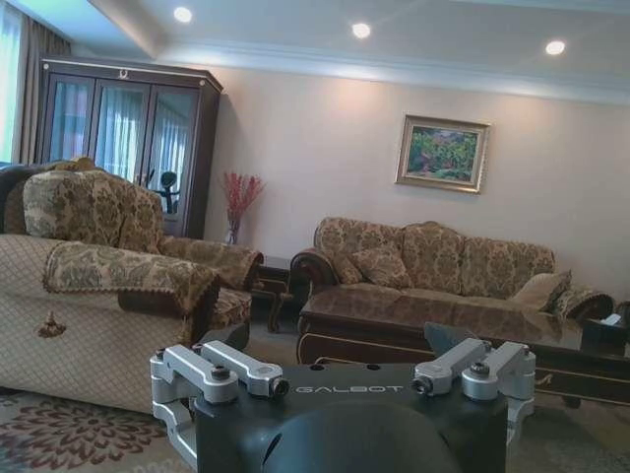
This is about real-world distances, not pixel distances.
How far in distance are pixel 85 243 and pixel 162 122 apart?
6.625ft

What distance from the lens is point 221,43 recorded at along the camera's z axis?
11.735 feet

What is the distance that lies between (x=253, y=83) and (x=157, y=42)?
0.995 m

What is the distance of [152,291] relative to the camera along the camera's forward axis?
1301 millimetres

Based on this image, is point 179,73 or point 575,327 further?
point 179,73

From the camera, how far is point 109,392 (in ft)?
4.770

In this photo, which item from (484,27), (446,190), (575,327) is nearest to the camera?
(575,327)

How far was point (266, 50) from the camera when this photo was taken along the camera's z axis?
3557 mm

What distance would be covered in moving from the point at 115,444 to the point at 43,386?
1.363 ft

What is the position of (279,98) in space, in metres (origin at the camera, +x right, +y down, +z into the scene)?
(-0.341, -1.330, 3.577)

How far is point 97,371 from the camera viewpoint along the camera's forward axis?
1460 mm

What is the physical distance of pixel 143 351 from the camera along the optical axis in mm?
1451

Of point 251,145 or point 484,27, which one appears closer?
point 484,27

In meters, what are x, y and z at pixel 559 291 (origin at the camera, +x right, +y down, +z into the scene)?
(1.715, 0.346, 2.706)

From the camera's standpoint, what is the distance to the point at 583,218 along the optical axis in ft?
11.136

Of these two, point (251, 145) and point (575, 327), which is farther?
point (251, 145)

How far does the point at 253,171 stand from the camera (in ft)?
11.859

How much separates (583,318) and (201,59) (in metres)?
3.758

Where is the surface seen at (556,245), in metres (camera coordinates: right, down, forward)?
(2.139, 0.034, 3.417)

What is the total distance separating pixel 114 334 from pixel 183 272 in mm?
407

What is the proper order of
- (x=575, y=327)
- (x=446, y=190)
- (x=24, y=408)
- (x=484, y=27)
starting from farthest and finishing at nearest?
(x=446, y=190) > (x=484, y=27) > (x=575, y=327) > (x=24, y=408)

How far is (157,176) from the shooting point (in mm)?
3314

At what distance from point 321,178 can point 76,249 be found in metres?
2.444
